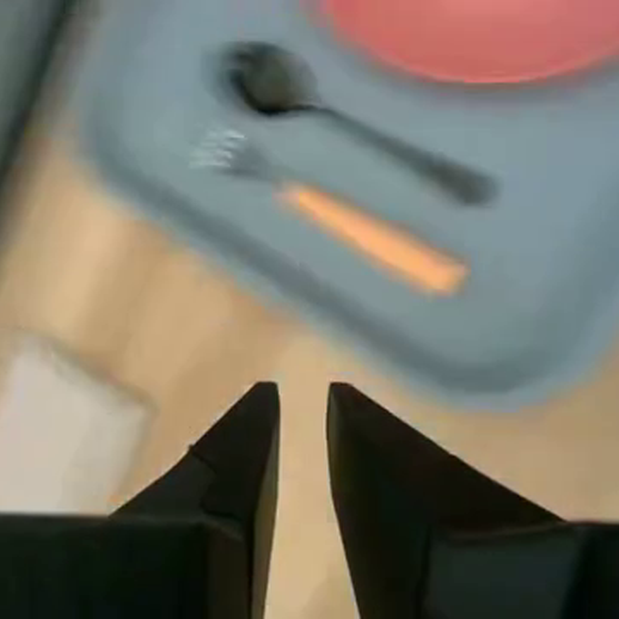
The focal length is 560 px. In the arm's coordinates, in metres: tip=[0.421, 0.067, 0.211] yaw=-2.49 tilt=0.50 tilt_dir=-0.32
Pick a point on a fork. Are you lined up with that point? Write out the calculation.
Fork: at (372, 241)
Spot straight below the gripper: (381, 369)
Gap right in the image ≈ -0.003 m
Gap up in the image ≈ 0.073 m
Image right, in the arm's axes = (cos(yaw), sin(yaw)) = (cos(-2.49), sin(-2.49)) = (-0.795, -0.606)
Image up, in the arm's axes = (-sin(yaw), cos(yaw)) = (0.606, -0.795)
Move = gap right · image right + gap up · image up = -0.003 · (-0.795, -0.606) + 0.073 · (0.606, -0.795) = (0.047, -0.056) m
New position = tip + move = (0.421, 0.067) + (0.047, -0.056) = (0.468, 0.011) m
Length of the move = √(0.047² + (-0.056)²) = 0.073 m
Lined up (within 0.02 m)? 0.073 ≥ 0.02, so no
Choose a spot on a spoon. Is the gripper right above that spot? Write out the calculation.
Spoon: at (356, 128)
Spot straight below the gripper: (381, 369)
Gap right in the image ≈ -0.011 m
Gap up in the image ≈ 0.138 m
Image right, in the arm's axes = (cos(yaw), sin(yaw)) = (cos(-2.49), sin(-2.49)) = (-0.795, -0.606)
Image up, in the arm's axes = (-sin(yaw), cos(yaw)) = (0.606, -0.795)
Move = gap right · image right + gap up · image up = -0.011 · (-0.795, -0.606) + 0.138 · (0.606, -0.795) = (0.092, -0.103) m
New position = tip + move = (0.421, 0.067) + (0.092, -0.103) = (0.513, -0.036) m
Length of the move = √(0.092² + (-0.103)²) = 0.138 m
Lined up (within 0.02 m)? 0.138 ≥ 0.02, so no
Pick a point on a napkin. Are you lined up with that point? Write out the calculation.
Napkin: at (54, 422)
Spot straight below the gripper: (381, 369)
Gap right in the image ≈ -0.232 m
Gap up in the image ≈ -0.040 m
Image right, in the arm's axes = (cos(yaw), sin(yaw)) = (cos(-2.49), sin(-2.49)) = (-0.795, -0.606)
Image up, in the arm's axes = (-sin(yaw), cos(yaw)) = (0.606, -0.795)
Move = gap right · image right + gap up · image up = -0.232 · (-0.795, -0.606) + (-0.040) · (0.606, -0.795) = (0.160, 0.172) m
New position = tip + move = (0.421, 0.067) + (0.160, 0.172) = (0.581, 0.239) m
Length of the move = √(0.160² + 0.172²) = 0.235 m
Lined up (within 0.02 m)? 0.235 ≥ 0.02, so no
